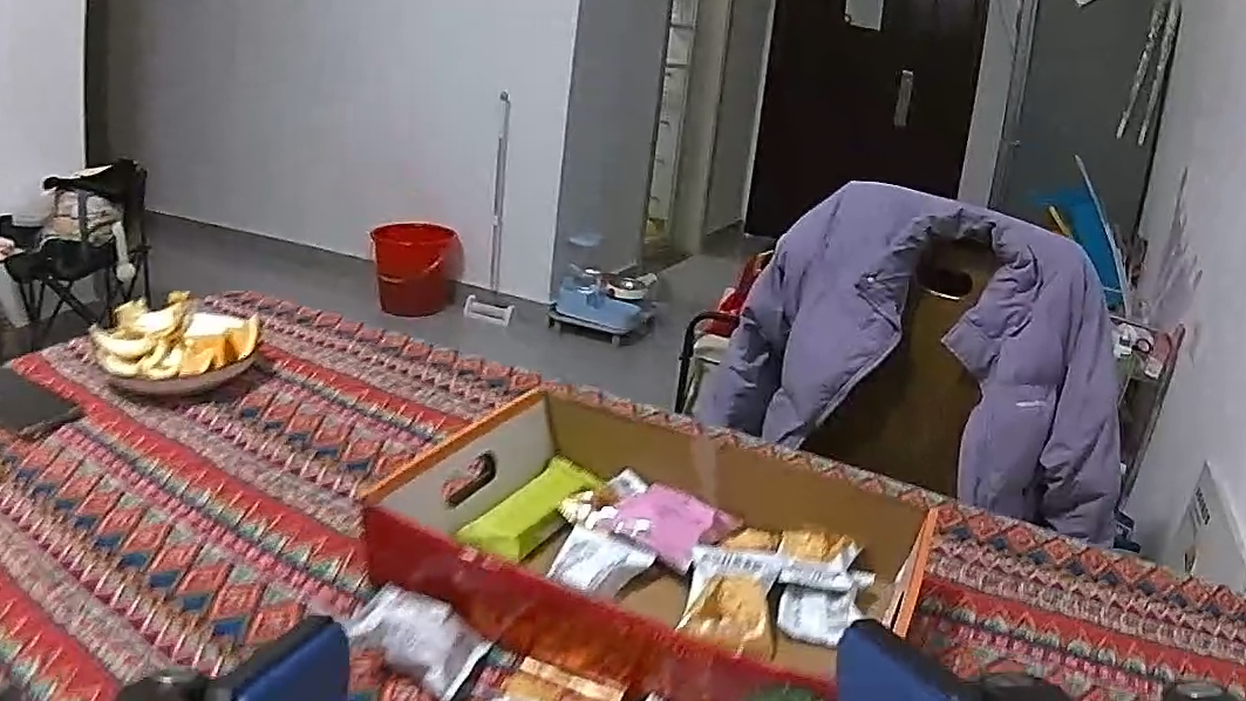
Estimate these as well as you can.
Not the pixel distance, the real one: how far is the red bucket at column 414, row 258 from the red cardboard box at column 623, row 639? ~2.860 meters
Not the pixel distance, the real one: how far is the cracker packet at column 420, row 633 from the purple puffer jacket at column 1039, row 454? ~1.035 meters
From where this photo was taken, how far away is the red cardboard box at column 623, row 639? Its depth is about 0.462 meters.
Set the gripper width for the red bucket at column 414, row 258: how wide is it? Roughly 0.293 meters.
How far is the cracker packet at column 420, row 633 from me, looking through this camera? 0.477 meters or so.
